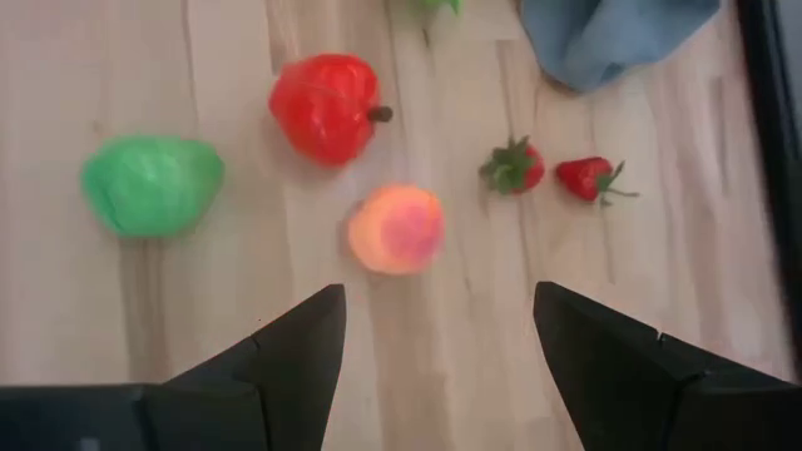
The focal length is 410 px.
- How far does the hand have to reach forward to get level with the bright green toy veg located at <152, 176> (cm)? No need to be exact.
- ~9 cm.
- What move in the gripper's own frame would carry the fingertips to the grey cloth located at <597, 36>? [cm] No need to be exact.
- Right: 12 cm, up: 8 cm and forward: 21 cm.
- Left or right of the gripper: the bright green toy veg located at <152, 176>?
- Left.
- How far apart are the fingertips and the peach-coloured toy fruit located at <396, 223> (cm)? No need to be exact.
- ~11 cm.
